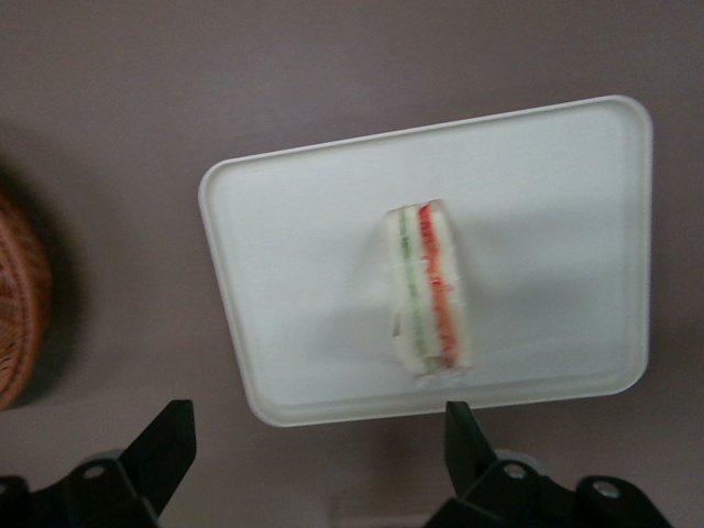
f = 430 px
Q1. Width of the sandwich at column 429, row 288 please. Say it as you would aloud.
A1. five centimetres

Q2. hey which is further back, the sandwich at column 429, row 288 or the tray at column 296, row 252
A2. the tray

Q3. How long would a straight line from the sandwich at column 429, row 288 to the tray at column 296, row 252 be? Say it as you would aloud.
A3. thirteen centimetres

